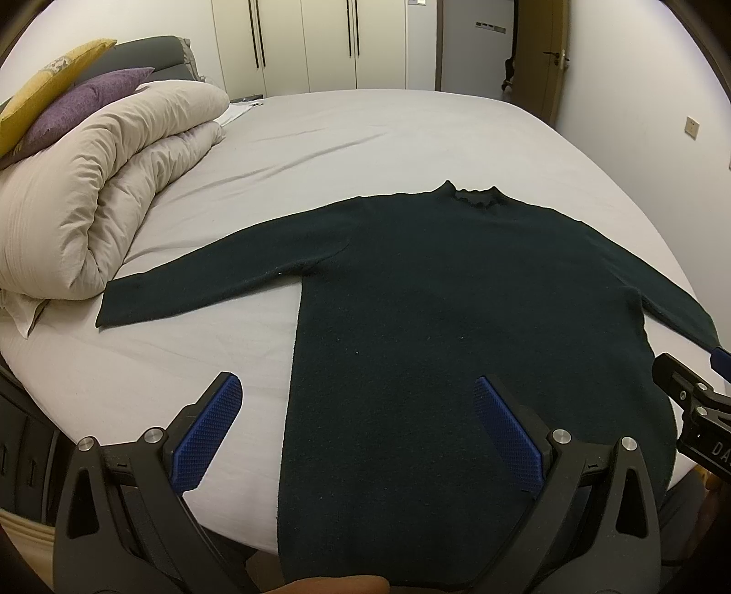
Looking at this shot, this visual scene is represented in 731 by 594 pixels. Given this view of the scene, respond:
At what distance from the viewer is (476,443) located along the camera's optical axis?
208 millimetres

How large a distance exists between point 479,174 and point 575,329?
391 mm

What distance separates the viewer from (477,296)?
1.031ft

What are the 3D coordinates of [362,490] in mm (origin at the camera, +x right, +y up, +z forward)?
(2, -155, 184)

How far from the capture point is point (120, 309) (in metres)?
0.323

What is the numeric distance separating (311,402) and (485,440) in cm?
16.2

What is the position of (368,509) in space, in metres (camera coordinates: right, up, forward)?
(0.007, -0.167, 0.174)

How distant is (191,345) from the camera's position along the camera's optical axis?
291 millimetres

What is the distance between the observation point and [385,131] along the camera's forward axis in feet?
2.305

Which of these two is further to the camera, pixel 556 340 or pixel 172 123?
pixel 172 123

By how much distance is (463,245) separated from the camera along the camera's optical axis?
371 millimetres

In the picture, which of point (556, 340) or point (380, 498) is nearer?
point (380, 498)

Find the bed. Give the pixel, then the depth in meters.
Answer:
(366, 137), 0.666 meters

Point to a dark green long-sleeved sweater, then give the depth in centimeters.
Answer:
[457,302], 31.2 centimeters

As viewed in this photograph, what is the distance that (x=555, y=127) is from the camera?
178.6cm

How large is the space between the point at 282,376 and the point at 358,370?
7.8 cm

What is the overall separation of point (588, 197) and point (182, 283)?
0.836 metres

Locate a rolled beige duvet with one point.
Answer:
(105, 183)

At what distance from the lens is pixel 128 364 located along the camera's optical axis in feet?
0.877

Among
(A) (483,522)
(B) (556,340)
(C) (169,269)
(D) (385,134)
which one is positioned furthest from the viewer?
(D) (385,134)
